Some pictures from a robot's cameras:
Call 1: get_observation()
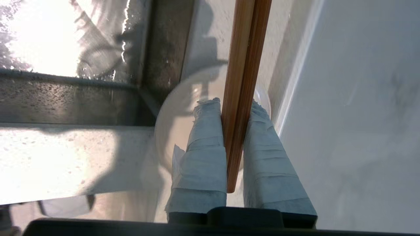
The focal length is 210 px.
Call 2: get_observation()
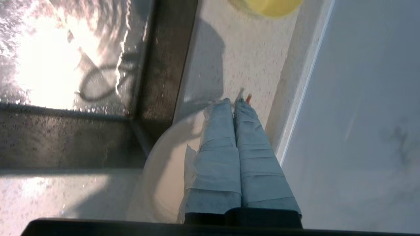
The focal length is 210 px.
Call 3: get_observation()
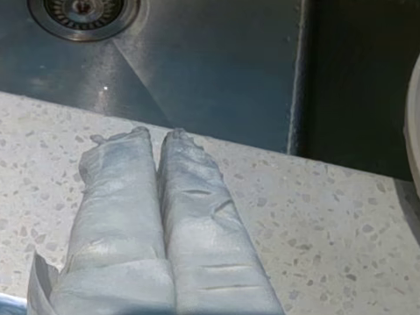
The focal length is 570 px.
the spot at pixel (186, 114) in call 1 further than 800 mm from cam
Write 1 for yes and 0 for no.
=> 0
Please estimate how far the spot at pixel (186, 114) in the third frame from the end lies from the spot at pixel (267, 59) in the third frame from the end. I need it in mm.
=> 168 mm.
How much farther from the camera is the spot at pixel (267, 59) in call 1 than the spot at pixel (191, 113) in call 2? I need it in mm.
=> 73 mm.
